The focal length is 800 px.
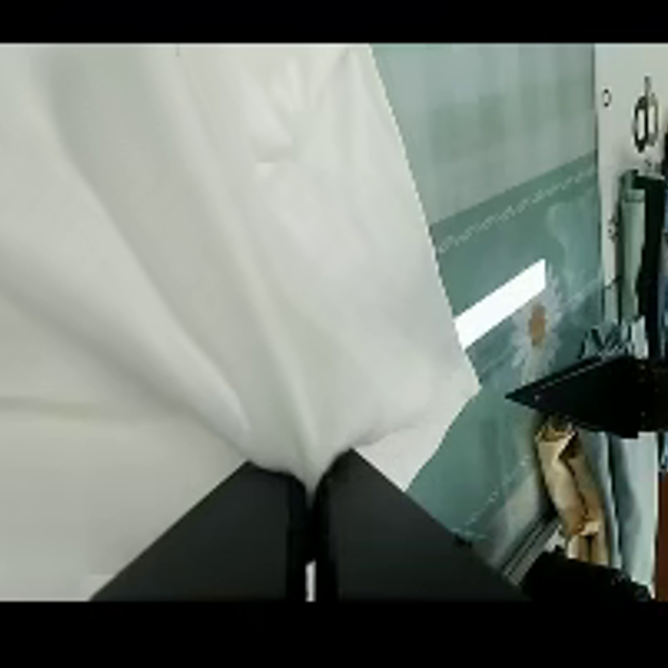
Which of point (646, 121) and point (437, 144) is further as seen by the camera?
point (646, 121)

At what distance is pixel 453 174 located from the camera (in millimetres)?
574

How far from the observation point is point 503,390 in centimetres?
67.2

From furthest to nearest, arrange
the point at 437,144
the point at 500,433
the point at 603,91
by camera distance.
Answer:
1. the point at 603,91
2. the point at 500,433
3. the point at 437,144

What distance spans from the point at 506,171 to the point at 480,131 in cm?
5.6

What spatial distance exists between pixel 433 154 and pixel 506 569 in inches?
14.29

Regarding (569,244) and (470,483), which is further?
(569,244)

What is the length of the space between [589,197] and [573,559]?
35.6cm

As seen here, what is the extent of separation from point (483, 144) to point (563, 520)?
1.201 ft

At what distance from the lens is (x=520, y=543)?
2.353 feet

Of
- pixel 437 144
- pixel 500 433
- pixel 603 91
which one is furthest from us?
pixel 603 91

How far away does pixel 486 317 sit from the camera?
637 millimetres

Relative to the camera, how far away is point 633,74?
0.892 meters

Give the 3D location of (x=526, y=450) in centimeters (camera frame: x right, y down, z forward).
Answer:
(17.4, 10.5, 72.2)

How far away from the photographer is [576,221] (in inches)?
30.82

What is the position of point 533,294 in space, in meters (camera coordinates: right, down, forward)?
(0.176, -0.035, 0.710)

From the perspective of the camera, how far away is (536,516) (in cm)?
74.8

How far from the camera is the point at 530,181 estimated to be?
68.4 centimetres

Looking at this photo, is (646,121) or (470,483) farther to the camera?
(646,121)

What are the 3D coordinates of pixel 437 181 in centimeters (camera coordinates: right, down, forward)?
(7.1, -10.6, 55.5)

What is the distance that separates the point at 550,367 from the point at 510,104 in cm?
25.1

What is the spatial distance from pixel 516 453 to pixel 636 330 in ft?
0.728

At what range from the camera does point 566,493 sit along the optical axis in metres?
0.752
